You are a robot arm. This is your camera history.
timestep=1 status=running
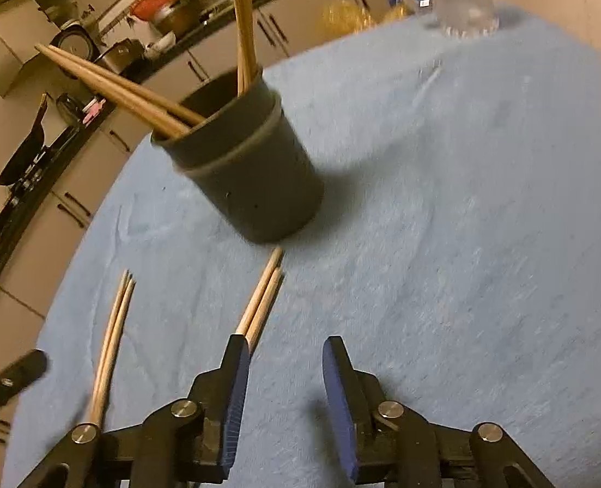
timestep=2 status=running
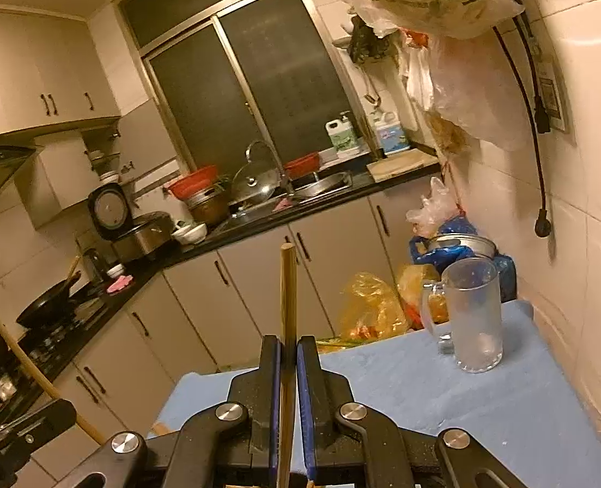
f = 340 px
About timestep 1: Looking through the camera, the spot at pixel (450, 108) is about 9.2 inches away.
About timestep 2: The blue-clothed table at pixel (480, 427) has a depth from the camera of 13.0 inches.
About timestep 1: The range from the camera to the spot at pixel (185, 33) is 55.5 inches.
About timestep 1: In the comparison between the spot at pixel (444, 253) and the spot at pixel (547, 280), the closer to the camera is the spot at pixel (547, 280).
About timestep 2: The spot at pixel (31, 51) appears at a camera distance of 43.9 inches.
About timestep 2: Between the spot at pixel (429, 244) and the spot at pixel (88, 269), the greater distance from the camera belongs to the spot at pixel (88, 269).
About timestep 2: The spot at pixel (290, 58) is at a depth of 69.8 inches.
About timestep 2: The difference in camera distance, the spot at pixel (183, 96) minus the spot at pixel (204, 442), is 71.9 inches.
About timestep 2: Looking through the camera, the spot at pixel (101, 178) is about 68.3 inches away.
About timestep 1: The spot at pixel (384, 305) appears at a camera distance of 6.4 inches.
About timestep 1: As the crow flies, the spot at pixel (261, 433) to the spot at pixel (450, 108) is 10.3 inches.
